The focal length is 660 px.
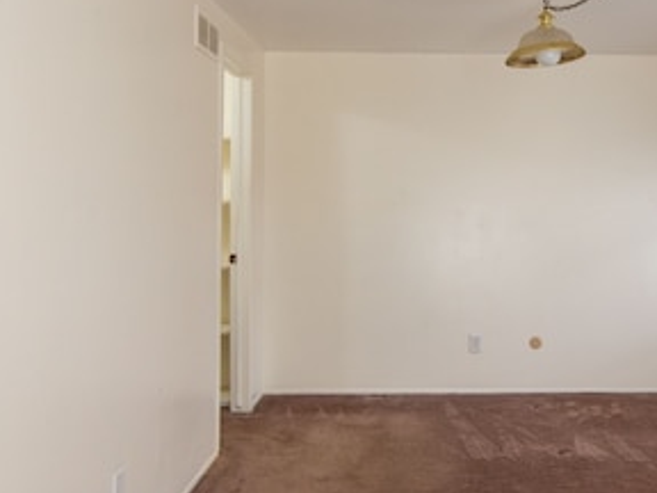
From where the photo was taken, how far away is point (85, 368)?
229cm

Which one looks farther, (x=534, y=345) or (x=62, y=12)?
(x=534, y=345)

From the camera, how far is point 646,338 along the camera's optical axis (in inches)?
167

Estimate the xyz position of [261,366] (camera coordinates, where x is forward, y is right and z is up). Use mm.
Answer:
(4644, -397, -800)

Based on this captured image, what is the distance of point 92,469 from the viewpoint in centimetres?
234

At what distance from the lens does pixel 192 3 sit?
3.22 metres

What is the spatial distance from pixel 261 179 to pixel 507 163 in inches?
65.4

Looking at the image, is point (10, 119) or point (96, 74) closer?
point (10, 119)

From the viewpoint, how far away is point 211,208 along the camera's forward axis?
346 cm

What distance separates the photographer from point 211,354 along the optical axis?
351cm

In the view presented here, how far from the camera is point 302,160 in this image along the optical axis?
15.2 ft

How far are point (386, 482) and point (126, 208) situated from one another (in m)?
1.69

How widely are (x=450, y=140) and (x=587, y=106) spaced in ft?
3.24

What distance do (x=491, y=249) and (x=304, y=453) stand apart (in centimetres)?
182

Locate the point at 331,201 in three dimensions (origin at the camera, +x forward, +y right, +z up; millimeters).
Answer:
(4602, 63, 306)

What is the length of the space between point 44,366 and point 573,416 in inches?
119

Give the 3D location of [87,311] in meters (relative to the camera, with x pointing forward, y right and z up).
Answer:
(2.30, -0.71, -0.20)

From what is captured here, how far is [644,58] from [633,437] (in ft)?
8.41

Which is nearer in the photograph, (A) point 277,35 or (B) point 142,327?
(B) point 142,327

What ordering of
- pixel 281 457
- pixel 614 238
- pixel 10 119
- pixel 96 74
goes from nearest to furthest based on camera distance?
pixel 10 119
pixel 96 74
pixel 281 457
pixel 614 238

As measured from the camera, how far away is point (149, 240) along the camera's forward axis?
2780 millimetres

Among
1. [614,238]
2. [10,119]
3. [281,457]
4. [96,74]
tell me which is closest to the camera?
[10,119]

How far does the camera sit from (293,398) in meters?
4.65
